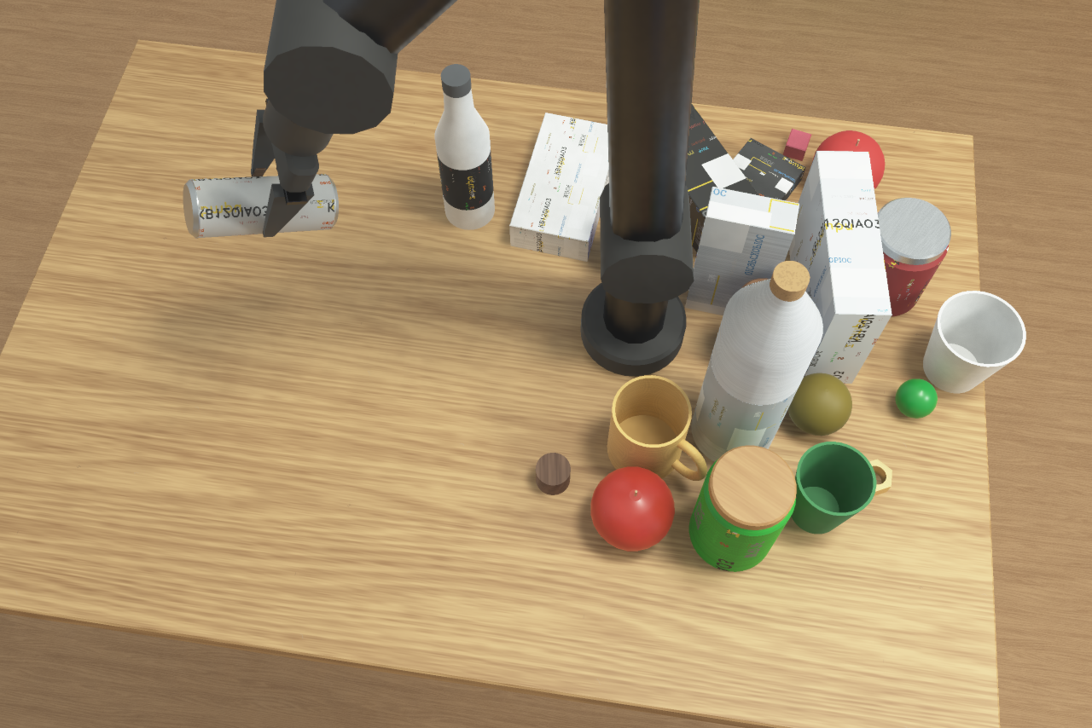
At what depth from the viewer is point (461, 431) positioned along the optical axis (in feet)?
3.743

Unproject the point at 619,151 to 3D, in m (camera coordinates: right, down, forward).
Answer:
(0.061, -0.177, 0.876)

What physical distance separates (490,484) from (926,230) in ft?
1.747

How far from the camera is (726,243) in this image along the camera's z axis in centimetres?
108.3

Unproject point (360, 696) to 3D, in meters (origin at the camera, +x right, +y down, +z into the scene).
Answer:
(-0.337, 0.605, 1.918)

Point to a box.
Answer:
(562, 188)

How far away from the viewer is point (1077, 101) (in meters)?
2.560

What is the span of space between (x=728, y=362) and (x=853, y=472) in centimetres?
20.7

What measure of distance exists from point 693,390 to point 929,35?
1901mm

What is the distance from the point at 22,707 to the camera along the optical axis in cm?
190.9

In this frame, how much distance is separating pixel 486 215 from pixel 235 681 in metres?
1.133

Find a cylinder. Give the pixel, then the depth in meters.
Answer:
(553, 473), 1.088 meters

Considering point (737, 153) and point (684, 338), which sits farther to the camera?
point (737, 153)

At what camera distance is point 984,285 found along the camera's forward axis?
2.321m

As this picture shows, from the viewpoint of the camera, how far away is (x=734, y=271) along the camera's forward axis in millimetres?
1123

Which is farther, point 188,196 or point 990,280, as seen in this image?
point 990,280

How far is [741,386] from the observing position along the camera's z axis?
964 mm

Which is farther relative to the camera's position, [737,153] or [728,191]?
[737,153]

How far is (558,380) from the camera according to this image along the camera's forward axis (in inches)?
46.03
